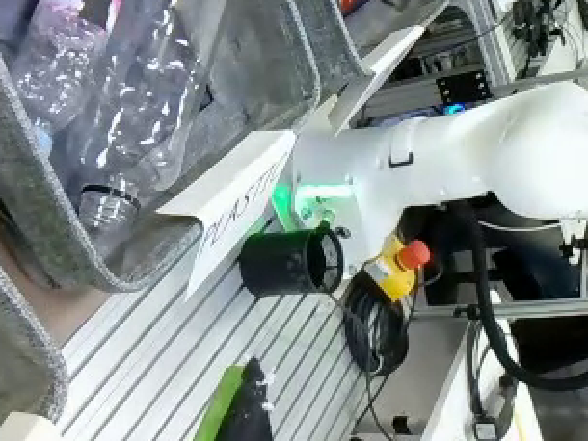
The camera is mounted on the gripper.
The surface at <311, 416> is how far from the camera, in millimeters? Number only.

932

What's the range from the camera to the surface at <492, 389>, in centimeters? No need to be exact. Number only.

118

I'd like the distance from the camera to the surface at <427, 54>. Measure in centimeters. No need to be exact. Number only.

217

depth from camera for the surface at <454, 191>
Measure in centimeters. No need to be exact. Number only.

84

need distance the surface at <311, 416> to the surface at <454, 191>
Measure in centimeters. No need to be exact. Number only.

36

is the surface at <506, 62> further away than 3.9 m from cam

no

